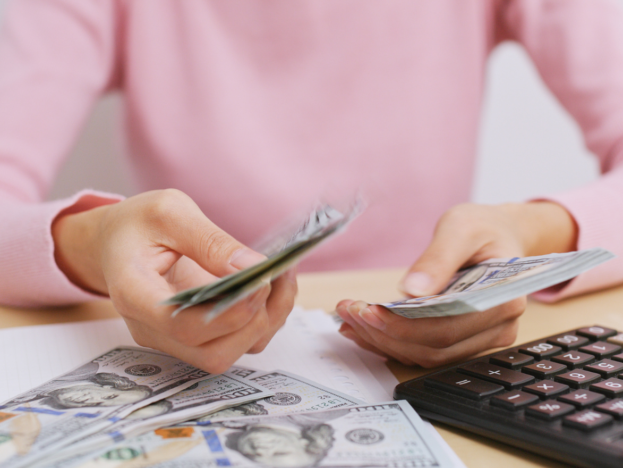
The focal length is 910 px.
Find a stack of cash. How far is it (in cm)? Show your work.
Pixel: (498, 282)
Opposite edges: (372, 303), (611, 253)
Size in the image = sqrt((611 - 372)^2 + (303 - 253)^2) = 244 px
True size ≈ 10.7 cm
Distance = focal length * true size / size in the image = 910 * 10.7 / 244 = 39.9 cm
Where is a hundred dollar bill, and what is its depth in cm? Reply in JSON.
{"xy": [257, 451], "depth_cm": 35.4}
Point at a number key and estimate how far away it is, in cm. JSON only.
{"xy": [613, 387], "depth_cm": 38.7}
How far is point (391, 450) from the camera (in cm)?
36.2
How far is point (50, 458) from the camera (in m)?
0.344
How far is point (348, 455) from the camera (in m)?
0.355
